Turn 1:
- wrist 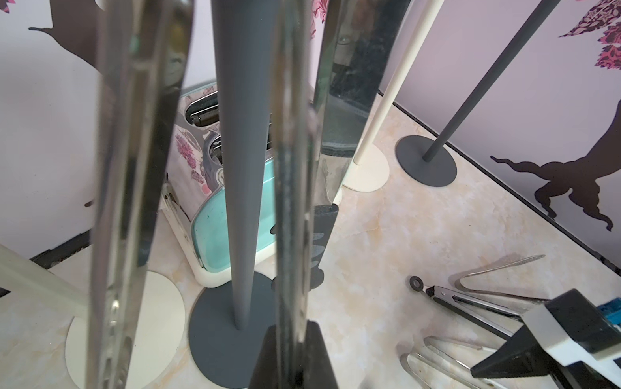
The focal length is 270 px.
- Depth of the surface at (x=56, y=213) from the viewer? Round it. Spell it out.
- thirty-five centimetres
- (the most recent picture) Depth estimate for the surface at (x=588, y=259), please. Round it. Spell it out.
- fifty-eight centimetres
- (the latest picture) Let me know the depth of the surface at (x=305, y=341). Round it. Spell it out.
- eight centimetres
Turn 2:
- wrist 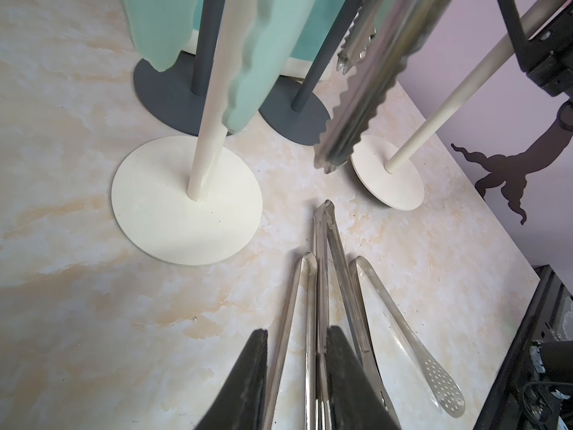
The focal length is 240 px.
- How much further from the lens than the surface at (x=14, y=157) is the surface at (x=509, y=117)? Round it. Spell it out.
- thirty-seven centimetres
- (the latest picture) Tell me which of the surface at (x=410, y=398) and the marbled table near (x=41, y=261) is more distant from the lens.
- the surface at (x=410, y=398)
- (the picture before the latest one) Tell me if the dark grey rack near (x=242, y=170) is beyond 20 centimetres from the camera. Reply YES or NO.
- NO
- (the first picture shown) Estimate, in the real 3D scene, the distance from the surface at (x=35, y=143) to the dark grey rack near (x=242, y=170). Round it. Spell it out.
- thirty-five centimetres
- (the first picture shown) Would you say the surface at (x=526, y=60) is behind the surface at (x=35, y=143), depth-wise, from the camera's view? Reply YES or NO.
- YES
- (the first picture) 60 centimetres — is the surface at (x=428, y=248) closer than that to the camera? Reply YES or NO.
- YES
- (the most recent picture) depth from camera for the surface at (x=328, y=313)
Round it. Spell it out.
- twenty-five centimetres
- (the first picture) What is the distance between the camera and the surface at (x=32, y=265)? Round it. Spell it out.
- sixteen centimetres
